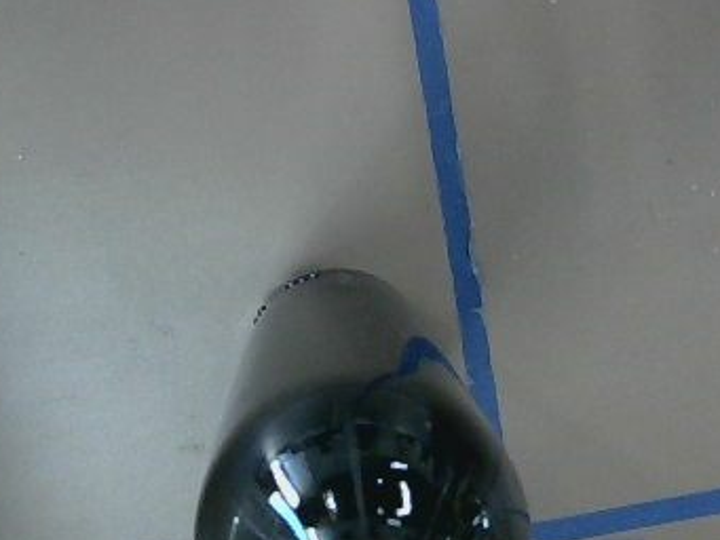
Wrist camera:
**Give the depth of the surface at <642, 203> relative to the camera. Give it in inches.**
13.9 in.

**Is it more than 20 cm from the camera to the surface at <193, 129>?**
Yes.

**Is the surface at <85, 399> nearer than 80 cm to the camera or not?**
Yes.

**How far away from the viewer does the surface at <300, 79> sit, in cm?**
33.8 cm.

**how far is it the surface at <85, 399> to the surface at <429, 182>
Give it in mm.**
148 mm.

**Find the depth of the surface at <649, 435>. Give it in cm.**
37.2 cm.

